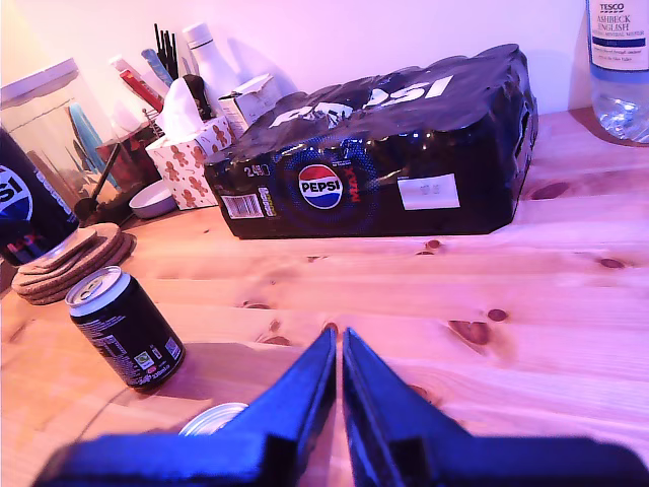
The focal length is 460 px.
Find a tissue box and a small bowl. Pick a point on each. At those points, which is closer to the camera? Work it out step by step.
Tissue box: pixel (178, 157), depth ≈ 76.6 cm
Small bowl: pixel (154, 202), depth ≈ 87.3 cm
Depths: 76.6 < 87.3
Closer: tissue box
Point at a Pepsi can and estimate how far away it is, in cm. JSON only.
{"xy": [37, 220], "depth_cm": 36.6}
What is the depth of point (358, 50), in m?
0.716
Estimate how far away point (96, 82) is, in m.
0.997
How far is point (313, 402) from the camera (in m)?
0.088
